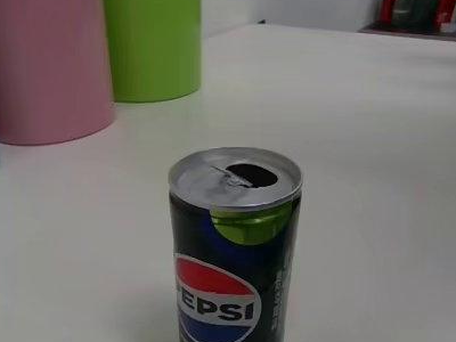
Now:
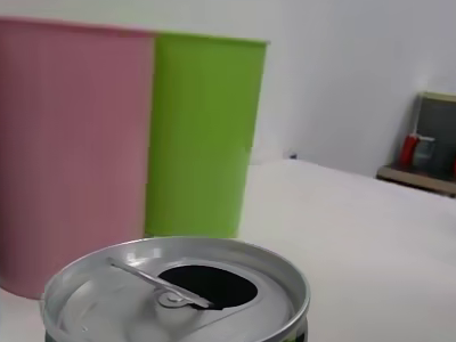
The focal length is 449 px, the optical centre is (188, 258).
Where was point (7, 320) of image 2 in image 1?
[8, 162]
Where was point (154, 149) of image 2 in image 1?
[110, 6]
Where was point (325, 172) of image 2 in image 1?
[291, 31]
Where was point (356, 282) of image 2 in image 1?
[304, 108]
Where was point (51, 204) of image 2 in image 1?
[26, 56]
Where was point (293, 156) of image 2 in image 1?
[261, 21]
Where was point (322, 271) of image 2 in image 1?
[274, 104]
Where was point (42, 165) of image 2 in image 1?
[11, 20]
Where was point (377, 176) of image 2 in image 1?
hidden
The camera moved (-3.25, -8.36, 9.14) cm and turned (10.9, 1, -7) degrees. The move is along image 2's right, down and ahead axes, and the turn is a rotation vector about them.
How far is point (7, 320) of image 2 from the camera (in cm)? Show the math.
In image 1: (8, 162)
Lens distortion: small
Without the rotation = (8, 162) rotated by (-10.9, -1, 7) degrees = (11, 227)
Shift in y = 227 - 320 = -93 px
Pixels from centre = 227 - 258 = -31 px
Depth = (focal length * move down - pixels from centre * move ahead) / shift = (449 * (-8.36) - (-31) * 9.14) / (-93) = (-3753.64 - (-283.34)) / (-93) = -3470.3 / (-93) = 37.3 cm
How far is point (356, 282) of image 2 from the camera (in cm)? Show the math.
In image 1: (304, 108)
Lens distortion: small
Without the rotation = (304, 108) rotated by (-10.9, -1, 7) degrees = (303, 212)
Shift in y = 212 - 282 = -70 px
Pixels from centre = 212 - 258 = -46 px
Depth = (focal length * move down - pixels from centre * move ahead) / shift = (449 * (-8.36) - (-46) * 9.14) / (-70) = (-3753.64 - (-420.44)) / (-70) = -3333.2 / (-70) = 47.6 cm
